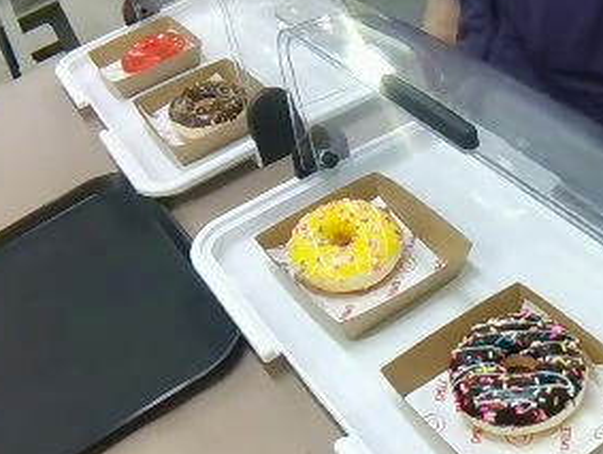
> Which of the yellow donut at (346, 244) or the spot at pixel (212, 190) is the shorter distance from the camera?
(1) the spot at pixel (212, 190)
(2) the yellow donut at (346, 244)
2
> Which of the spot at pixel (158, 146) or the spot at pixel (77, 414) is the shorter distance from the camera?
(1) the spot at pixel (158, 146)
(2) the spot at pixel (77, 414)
2
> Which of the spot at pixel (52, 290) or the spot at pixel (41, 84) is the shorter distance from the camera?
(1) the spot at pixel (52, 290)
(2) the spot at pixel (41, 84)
1
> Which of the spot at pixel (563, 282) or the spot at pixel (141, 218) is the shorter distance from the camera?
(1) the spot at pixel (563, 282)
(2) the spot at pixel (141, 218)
1
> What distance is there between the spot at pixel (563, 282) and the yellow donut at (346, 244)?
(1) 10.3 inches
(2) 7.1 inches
2
